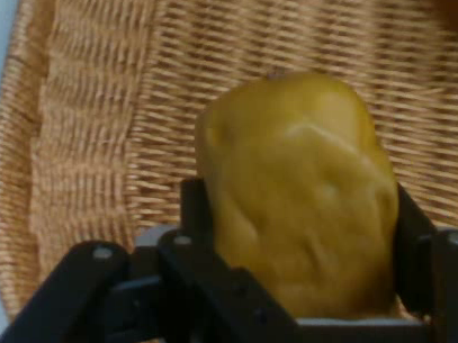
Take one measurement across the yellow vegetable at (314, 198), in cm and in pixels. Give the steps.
True span ~ 4.2 cm
Opposite edges: (213, 216), (395, 184)
Apparent span = sqrt((395 - 213)**2 + (216 - 184)**2) = 185 px
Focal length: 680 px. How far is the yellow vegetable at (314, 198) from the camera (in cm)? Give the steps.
Distance from the camera = focal length * true span / apparent span = 680 * 4.2 / 185 = 15.4 cm
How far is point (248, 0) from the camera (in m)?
0.346
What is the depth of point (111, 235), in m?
0.322
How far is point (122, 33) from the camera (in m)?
0.344
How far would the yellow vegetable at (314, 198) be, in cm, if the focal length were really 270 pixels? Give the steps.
Distance from the camera = focal length * true span / apparent span = 270 * 4.2 / 185 = 6.1 cm
